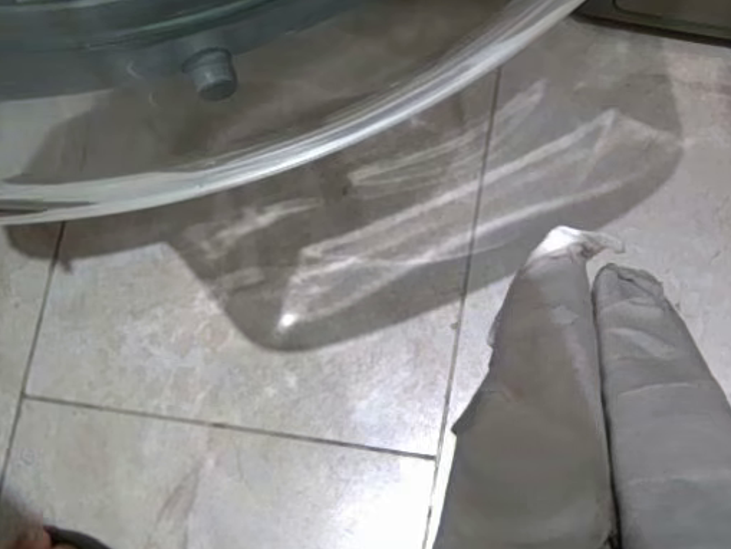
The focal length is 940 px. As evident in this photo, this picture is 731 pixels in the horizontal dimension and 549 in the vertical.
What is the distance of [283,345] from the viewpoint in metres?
0.773

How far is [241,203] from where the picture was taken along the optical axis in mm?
799

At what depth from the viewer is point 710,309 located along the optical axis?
2.403 ft

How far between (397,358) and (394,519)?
0.127 m

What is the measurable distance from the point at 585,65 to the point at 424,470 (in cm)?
36.7

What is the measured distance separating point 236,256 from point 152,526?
8.83 inches

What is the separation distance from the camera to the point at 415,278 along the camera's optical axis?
30.39 inches

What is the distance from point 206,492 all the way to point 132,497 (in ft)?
0.189

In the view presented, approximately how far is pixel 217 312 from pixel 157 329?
5.0 centimetres

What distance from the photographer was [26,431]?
2.576ft

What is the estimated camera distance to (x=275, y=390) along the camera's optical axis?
2.512 ft

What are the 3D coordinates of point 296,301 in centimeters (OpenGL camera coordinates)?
(-5.4, -2.1, -78.0)

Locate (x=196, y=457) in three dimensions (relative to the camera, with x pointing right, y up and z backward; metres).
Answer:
(-0.132, -0.144, -0.762)

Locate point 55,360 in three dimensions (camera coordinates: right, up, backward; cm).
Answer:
(-24.6, -6.9, -79.5)

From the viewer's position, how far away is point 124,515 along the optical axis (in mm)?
760

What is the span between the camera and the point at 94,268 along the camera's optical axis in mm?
808

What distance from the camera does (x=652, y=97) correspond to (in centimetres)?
78.2

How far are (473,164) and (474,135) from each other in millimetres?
25
